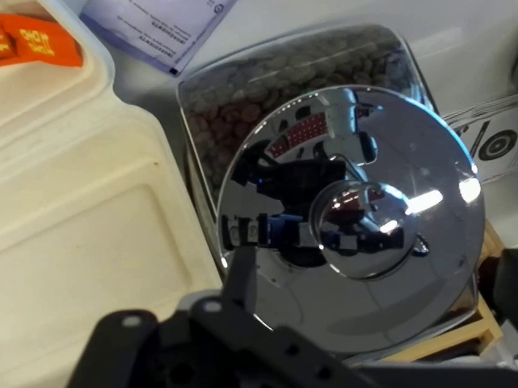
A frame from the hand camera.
In the picture, would the small packet at pixel (158,27) be moved right or left to get to the rounded knob at pixel (362,216)?
Answer: right
Regarding the picture, is the small packet at pixel (158,27) down or up from the rounded knob at pixel (362,216)?
Answer: up
Would the gripper, opening to 3 cm, be too small for the rounded knob at pixel (362,216)?
Answer: yes
